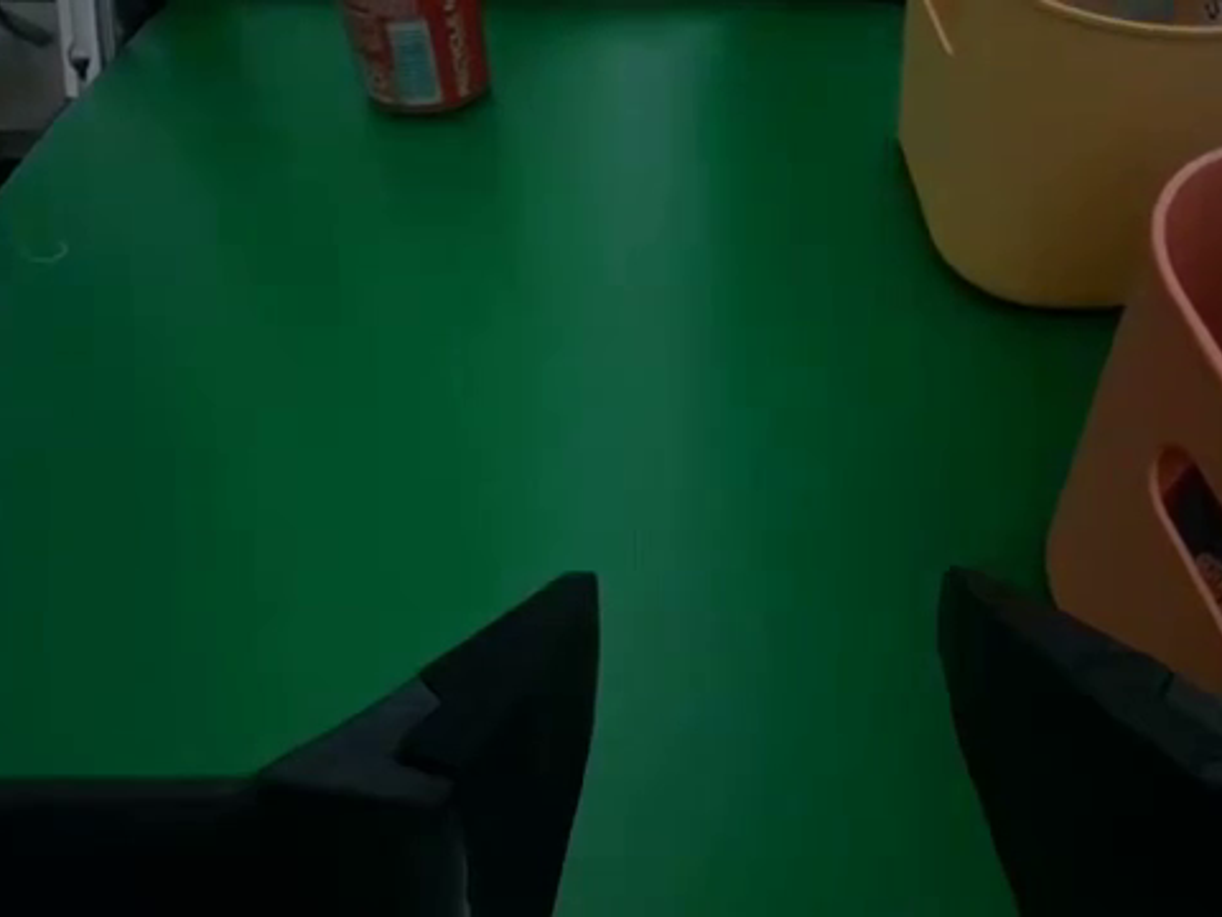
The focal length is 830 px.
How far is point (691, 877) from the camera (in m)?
0.20
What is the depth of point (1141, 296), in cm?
17.3
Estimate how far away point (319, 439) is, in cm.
28.6
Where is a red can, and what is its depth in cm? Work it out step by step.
Position in the image: (416, 52)
Endpoints: (357, 57), (484, 57)
Size in the image = 484 − 357 = 127 px
True size ≈ 5.9 cm
Distance from the camera = focal length × true size ÷ size in the image = 830 × 5.9 ÷ 127 = 38.6 cm
